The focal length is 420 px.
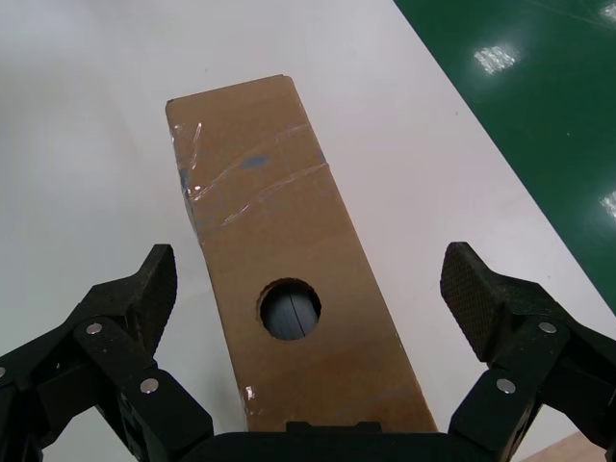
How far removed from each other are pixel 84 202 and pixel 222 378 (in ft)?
0.71

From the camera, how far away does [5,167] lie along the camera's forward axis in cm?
40.5

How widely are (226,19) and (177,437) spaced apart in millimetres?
521

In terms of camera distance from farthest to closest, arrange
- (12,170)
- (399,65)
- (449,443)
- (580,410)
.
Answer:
(399,65) > (12,170) > (580,410) > (449,443)

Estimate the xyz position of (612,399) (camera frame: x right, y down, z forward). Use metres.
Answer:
(0.066, 0.037, 0.095)

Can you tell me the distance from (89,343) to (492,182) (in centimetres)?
45.5

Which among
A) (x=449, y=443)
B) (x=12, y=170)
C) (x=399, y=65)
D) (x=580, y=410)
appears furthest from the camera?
(x=399, y=65)

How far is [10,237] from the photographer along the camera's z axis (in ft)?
1.25

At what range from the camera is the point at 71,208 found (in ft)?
1.30

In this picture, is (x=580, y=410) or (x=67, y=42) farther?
(x=67, y=42)

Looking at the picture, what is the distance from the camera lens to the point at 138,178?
1.354ft

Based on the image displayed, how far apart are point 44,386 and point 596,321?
46.9 cm

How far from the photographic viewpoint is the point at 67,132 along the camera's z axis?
0.42 m

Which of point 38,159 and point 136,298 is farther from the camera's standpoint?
point 38,159

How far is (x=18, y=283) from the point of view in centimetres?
36.5

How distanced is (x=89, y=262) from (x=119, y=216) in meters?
0.05

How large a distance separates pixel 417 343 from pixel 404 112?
25.6 cm

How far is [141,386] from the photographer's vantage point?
7.9cm

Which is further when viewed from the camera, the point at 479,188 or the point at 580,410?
the point at 479,188

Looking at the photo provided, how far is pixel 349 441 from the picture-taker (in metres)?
0.07

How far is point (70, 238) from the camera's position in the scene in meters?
0.38

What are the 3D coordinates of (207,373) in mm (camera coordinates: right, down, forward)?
(-87, 123, 355)

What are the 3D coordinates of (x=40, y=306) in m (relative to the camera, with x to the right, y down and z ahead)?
(-0.239, 0.067, 0.359)
